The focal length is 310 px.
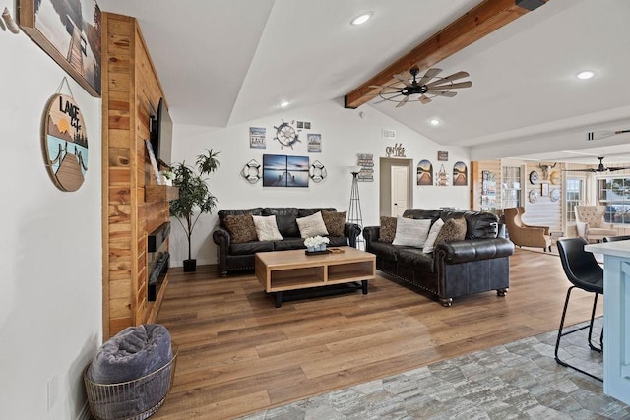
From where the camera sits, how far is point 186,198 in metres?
4.43

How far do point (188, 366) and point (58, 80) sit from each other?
1.82 m

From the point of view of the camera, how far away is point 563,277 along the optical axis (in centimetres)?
420

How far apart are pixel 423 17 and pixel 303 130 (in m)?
3.07

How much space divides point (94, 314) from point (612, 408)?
2890 millimetres

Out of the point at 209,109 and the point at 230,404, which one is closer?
the point at 230,404

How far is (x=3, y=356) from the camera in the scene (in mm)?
946

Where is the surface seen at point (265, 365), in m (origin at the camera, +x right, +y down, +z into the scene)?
(-0.34, 1.07, 2.12)

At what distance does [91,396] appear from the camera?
150cm

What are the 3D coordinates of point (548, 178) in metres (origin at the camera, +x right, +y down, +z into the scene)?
(6.62, -0.89, 8.73)

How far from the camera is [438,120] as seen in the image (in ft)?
20.3

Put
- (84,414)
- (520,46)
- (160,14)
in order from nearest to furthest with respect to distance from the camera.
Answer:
(84,414)
(160,14)
(520,46)

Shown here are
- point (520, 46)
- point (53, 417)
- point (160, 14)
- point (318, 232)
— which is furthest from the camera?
point (318, 232)

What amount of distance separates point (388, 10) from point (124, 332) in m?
3.16

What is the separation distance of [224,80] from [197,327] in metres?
2.37

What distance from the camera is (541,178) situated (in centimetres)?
866

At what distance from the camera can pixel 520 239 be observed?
653cm

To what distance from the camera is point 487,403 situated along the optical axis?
1.71 meters

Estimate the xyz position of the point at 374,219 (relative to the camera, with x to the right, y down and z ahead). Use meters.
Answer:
(1.26, 0.21, 6.52)

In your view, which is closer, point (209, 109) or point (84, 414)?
point (84, 414)

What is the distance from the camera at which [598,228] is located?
752 cm

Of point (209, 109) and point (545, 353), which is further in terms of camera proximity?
point (209, 109)

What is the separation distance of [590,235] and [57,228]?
31.4ft
